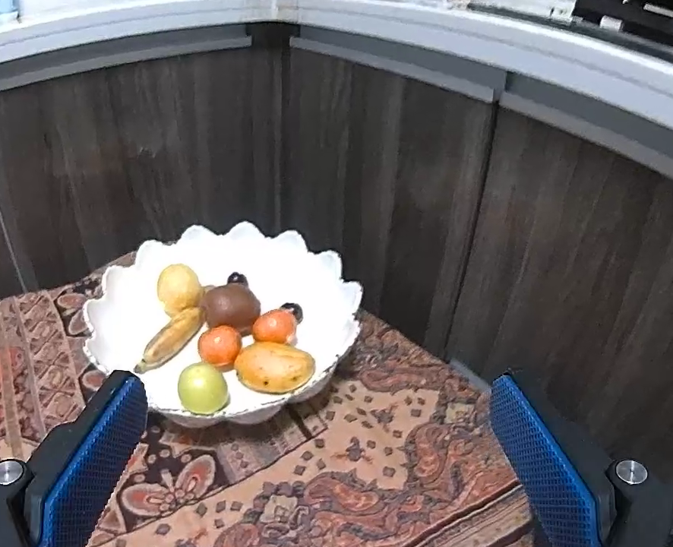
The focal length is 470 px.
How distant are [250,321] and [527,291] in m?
0.286

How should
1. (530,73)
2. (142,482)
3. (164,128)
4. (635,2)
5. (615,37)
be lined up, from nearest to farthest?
1. (530,73)
2. (142,482)
3. (615,37)
4. (635,2)
5. (164,128)

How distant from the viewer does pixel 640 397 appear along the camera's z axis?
35.8cm

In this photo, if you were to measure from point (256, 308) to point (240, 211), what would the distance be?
0.307 metres

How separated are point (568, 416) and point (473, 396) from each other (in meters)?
0.111

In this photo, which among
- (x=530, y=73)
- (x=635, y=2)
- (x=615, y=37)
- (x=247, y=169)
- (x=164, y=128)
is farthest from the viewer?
(x=247, y=169)

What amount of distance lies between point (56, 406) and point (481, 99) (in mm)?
513

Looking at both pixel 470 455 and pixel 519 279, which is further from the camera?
pixel 519 279

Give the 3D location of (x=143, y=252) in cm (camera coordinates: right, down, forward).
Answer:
(-22.9, -2.3, 52.4)

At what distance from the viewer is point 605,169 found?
12.88 inches

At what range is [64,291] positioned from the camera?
21.50 inches

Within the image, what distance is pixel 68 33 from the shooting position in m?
0.435

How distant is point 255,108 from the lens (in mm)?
676

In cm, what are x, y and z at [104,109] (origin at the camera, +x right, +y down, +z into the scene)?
(-30.4, -21.1, 53.4)

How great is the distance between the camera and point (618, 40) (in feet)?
1.190

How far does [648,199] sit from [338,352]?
300 millimetres

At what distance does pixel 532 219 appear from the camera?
0.406 meters

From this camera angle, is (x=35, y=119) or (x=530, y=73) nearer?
(x=530, y=73)

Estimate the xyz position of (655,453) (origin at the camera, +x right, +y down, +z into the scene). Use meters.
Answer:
(0.310, 0.180, 0.354)

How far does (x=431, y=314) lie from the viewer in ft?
1.847

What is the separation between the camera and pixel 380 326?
1.815 feet

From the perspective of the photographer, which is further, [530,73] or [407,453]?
[407,453]

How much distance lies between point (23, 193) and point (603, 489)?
66.0cm
